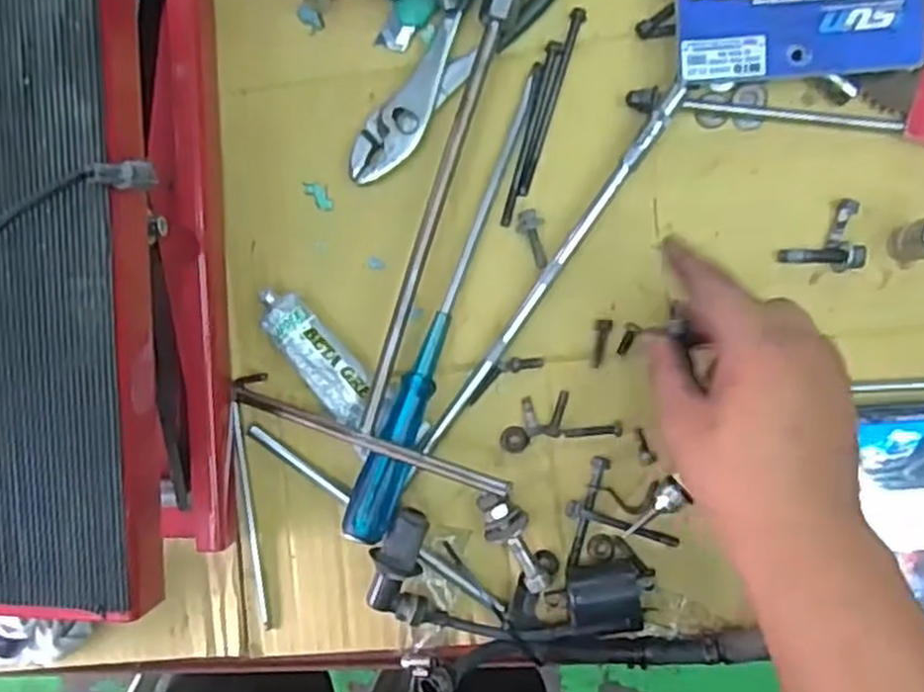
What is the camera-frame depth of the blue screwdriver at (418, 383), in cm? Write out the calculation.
Edge pixels: (535, 70), (358, 543)
Physical size across the line of sight ≈ 29.5 cm
Size in the image = √((535 - 358)² + (543 - 70)²) = 505 px
Focal length ≈ 790 px
Distance from the camera = focal length · physical size / size in the image = 790 · 29.5 / 505 = 46.1 cm
